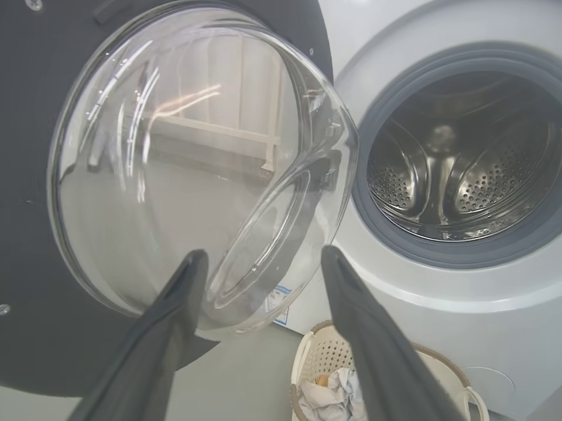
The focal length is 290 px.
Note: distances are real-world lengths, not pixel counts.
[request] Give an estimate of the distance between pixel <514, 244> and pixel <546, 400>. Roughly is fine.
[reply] ~31 centimeters.
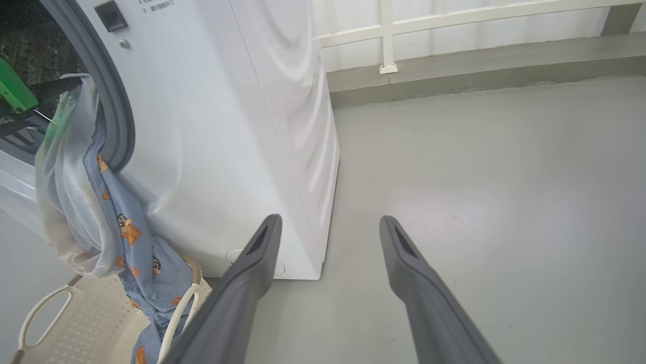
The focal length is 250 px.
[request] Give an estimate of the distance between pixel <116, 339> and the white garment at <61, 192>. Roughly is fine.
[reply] ~33 centimeters.
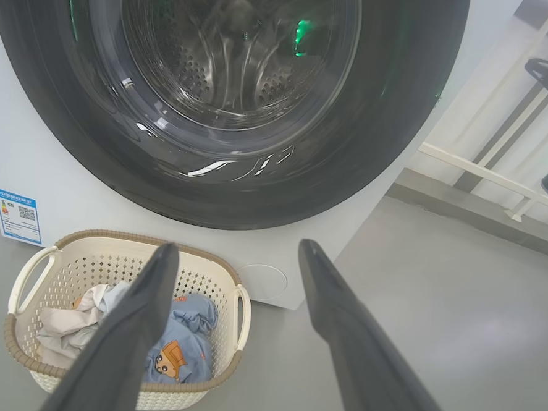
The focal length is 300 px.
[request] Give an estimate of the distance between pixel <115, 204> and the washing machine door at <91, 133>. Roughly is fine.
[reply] ~13 centimeters.
